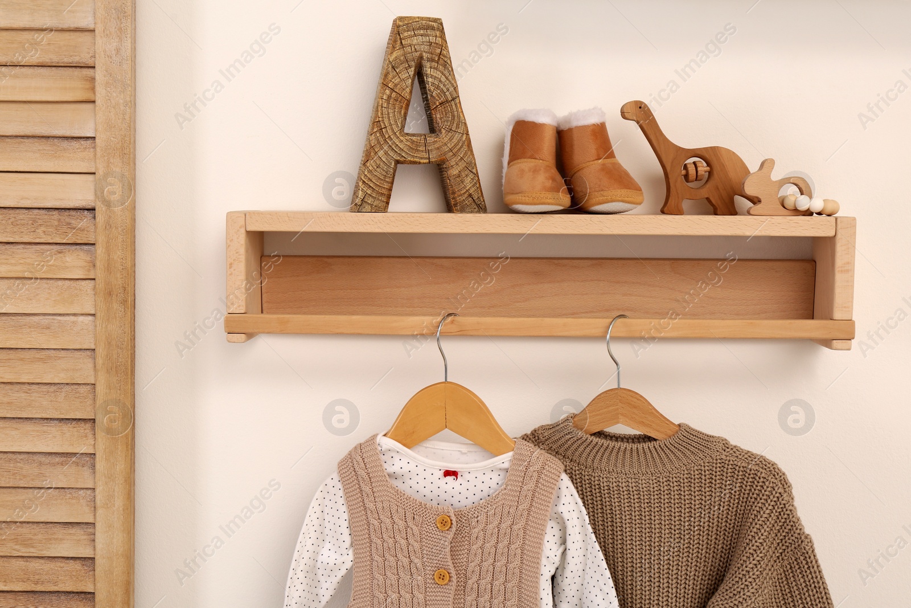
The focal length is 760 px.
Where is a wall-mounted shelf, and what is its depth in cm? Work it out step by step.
Location: (544, 280)
Edge pixels: (230, 280), (849, 284)
Span in the image = sqrt((849 - 230)**2 + (284 - 280)**2) = 619 px
Real span ~ 61.1 cm
Depth = focal length * real span / span in the image = 760 * 61.1 / 619 = 75.0 cm
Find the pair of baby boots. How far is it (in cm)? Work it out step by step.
Location: (578, 164)
Edge pixels: (507, 144), (641, 191)
Span in the image = sqrt((641 - 507)**2 + (191 - 144)**2) = 142 px
Real span ~ 13.1 cm
Depth = focal length * real span / span in the image = 760 * 13.1 / 142 = 70.1 cm
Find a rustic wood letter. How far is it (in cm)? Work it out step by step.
Location: (442, 121)
Edge pixels: (417, 17), (451, 211)
Span in the image = sqrt((451 - 417)**2 + (211 - 17)**2) = 197 px
Real span ~ 18.1 cm
Depth = focal length * real span / span in the image = 760 * 18.1 / 197 = 69.8 cm
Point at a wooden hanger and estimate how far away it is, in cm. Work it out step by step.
Location: (449, 415)
Edge pixels: (409, 400), (514, 442)
Span in the image = sqrt((514 - 409)**2 + (442 - 400)**2) = 113 px
Real span ~ 10.3 cm
Depth = focal length * real span / span in the image = 760 * 10.3 / 113 = 69.3 cm
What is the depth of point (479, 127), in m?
0.76
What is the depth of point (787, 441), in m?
0.77
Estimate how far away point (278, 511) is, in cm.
77.7
